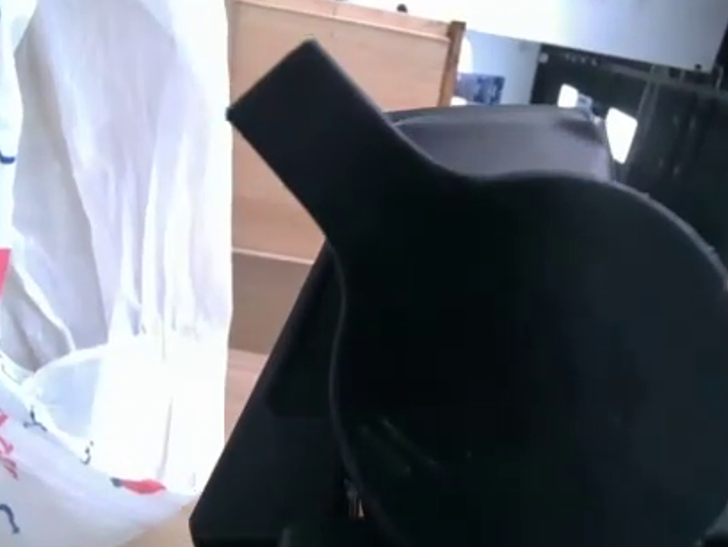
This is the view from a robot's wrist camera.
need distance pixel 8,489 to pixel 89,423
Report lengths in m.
0.067
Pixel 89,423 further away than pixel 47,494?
Yep.
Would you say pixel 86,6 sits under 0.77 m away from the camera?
Yep.
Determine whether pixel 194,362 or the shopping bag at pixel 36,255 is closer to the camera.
shopping bag at pixel 36,255
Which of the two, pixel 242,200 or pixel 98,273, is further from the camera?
pixel 242,200
